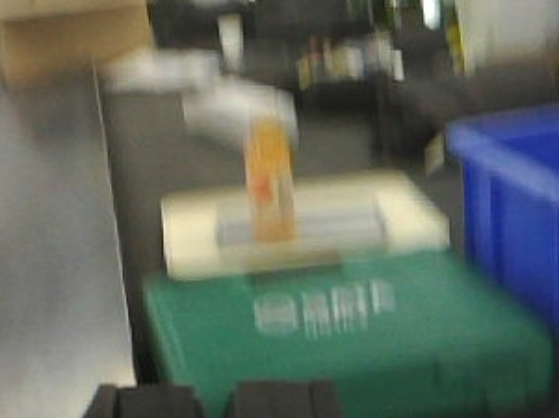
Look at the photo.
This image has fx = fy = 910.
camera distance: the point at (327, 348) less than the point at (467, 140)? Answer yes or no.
yes
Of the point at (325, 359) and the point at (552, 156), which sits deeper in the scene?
The point at (552, 156) sits farther back.
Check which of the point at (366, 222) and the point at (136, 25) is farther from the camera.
The point at (136, 25) sits farther back.
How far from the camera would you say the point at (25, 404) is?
It's about 83.7 centimeters away.
